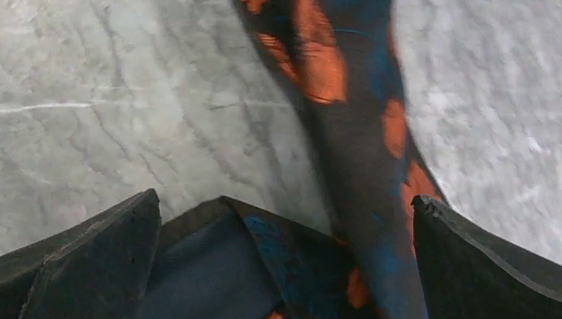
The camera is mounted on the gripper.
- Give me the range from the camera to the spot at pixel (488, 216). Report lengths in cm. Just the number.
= 24.4
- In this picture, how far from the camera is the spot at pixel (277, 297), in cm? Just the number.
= 18.2
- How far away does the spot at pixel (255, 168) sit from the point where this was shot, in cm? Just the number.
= 18.0
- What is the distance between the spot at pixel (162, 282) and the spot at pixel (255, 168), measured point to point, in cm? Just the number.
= 5.2
